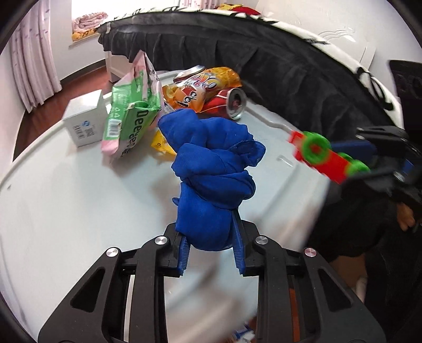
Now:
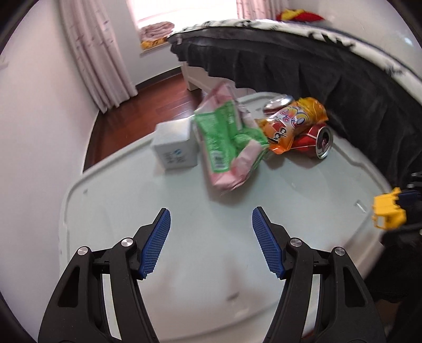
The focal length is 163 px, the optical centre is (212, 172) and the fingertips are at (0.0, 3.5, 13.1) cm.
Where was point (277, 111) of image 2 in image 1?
[188, 77]
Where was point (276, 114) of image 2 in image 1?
[187, 80]
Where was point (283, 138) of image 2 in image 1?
[193, 101]
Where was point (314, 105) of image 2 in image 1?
[227, 72]
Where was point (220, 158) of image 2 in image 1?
[116, 126]
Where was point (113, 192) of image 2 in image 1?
[32, 180]
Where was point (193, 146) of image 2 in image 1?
[103, 118]
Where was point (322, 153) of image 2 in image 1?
[235, 115]
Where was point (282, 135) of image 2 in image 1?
[192, 98]
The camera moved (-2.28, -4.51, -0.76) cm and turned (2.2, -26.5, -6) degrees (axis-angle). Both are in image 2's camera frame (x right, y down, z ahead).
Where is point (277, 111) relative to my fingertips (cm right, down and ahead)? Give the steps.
Match in image 1: (188, 77)
Lens distortion: too large to triangulate
Depth ≈ 25.2 cm
Right of the camera ≈ 11.2 cm
Down from the camera ≈ -10.5 cm
From the fingertips = (right, down, depth) − fingertips = (11.2, -10.5, 25.2) − (0.0, 3.5, 13.1) = (11.2, -14.0, 12.1) cm
If I closed now, would that point be between the fingertips? no
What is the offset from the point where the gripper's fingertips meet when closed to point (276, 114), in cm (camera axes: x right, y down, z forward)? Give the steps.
Match in image 1: (187, 80)
Lens distortion: too large to triangulate
Depth ≈ 24.4 cm
Right of the camera ≈ 10.7 cm
Down from the camera ≈ -9.6 cm
From the fingertips = (right, down, depth) − fingertips = (10.7, -9.6, 24.4) − (0.0, 3.5, 13.1) = (10.7, -13.1, 11.3) cm
If I closed now, would that point be between the fingertips? no
